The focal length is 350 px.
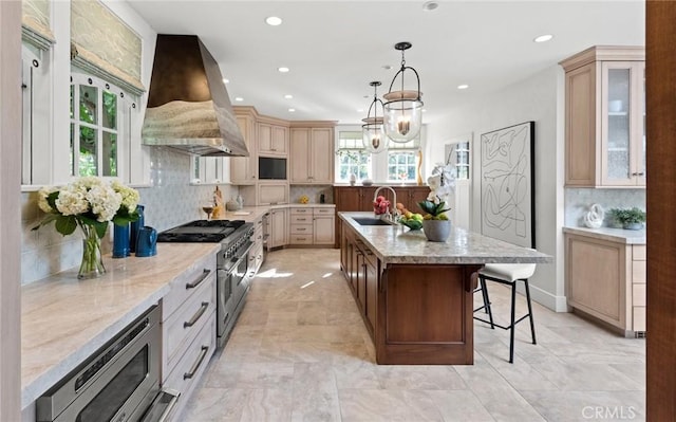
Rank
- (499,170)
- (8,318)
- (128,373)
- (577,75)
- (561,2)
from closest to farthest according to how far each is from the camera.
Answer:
(8,318)
(128,373)
(561,2)
(577,75)
(499,170)

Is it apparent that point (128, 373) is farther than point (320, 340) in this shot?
No

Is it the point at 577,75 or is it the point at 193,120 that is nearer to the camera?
the point at 193,120

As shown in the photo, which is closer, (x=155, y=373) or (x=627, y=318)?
(x=155, y=373)

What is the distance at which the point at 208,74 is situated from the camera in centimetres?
319

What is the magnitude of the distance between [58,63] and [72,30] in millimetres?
280

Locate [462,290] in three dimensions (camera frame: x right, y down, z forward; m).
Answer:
(0.90, 0.58, 2.55)

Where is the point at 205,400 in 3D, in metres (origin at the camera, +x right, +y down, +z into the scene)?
(-0.81, 1.15, 2.13)

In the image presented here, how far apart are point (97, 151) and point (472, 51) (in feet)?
11.3

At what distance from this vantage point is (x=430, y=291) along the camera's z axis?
255cm

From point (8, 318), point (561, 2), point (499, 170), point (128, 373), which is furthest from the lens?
point (499, 170)

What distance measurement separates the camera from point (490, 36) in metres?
3.21

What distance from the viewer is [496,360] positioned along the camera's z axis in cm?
264

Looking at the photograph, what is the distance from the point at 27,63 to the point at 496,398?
3.11m

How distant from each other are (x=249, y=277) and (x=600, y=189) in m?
3.97

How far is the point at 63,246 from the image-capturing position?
1.83 m

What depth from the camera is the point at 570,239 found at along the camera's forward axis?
367cm

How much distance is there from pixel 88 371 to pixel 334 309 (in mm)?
2880

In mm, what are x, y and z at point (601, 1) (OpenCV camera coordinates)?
(1965, -1560, 2613)

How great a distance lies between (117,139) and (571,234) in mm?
4258

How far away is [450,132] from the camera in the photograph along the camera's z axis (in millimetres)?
6594

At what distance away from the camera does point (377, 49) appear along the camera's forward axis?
11.5 ft

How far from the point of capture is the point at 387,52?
3.58 metres
